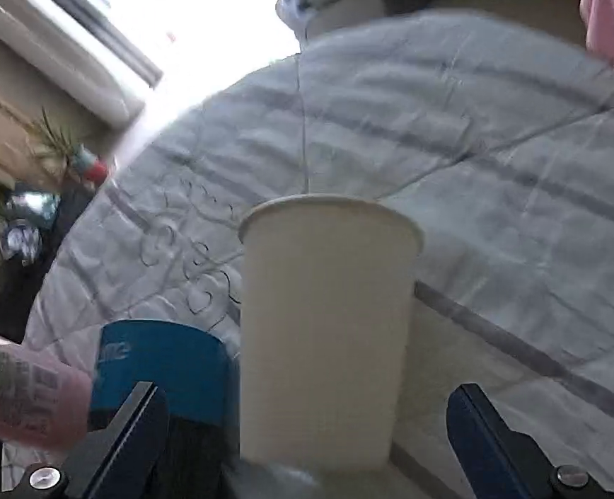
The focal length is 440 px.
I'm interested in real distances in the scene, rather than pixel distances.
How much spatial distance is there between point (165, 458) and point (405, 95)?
221mm

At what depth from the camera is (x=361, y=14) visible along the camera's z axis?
4.843 feet

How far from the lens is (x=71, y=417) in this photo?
0.777 feet

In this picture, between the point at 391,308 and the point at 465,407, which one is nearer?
the point at 465,407

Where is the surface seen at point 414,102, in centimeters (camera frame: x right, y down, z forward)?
(6.0, -8.3, 23.0)

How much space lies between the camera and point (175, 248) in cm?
28.4

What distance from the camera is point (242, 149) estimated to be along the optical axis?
0.29m

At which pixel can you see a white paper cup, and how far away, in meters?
(325,330), 0.137 meters

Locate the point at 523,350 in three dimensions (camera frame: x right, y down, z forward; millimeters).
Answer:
(79, 36, 142)

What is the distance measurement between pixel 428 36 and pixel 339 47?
0.231ft

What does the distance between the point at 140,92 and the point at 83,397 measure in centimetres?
257.0

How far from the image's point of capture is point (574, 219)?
0.15m

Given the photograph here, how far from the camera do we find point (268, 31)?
2.03 meters

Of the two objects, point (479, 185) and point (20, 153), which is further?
point (20, 153)

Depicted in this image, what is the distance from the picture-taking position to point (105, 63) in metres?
2.20

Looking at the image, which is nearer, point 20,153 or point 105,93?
point 20,153

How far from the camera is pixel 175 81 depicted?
2353mm
